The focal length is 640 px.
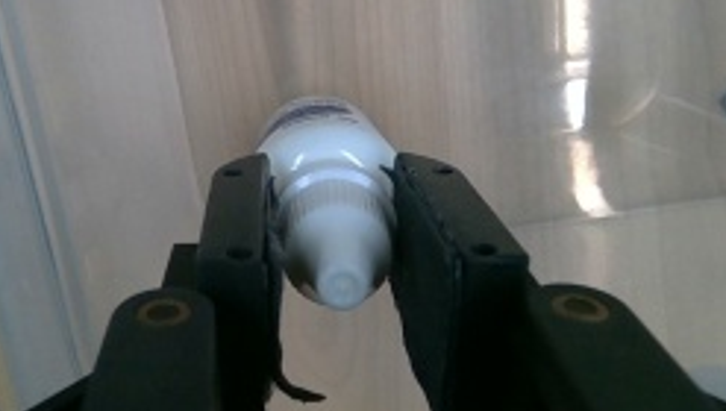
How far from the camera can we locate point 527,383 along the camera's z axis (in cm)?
7.4

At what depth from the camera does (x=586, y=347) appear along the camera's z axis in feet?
0.219

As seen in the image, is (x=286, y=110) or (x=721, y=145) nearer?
(x=286, y=110)

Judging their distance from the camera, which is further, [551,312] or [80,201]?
[80,201]

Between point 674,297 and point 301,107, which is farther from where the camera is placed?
point 674,297

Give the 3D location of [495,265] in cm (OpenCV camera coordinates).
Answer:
(1.4, 0.7, 7.5)

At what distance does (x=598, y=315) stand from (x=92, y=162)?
13.7cm

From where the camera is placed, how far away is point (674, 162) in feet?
0.601

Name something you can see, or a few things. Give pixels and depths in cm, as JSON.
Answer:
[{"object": "small white bottle", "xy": [324, 174], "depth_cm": 9.8}]

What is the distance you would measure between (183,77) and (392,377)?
106mm

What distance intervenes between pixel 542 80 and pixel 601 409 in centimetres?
12.7

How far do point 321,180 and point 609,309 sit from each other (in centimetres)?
4.3

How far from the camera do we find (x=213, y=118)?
16.5 cm

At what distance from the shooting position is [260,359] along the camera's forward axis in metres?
0.077

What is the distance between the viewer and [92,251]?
0.566ft

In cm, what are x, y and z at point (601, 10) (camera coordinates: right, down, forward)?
(6.0, -5.0, 16.8)

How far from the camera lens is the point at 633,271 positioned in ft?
0.634

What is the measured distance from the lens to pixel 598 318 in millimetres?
72
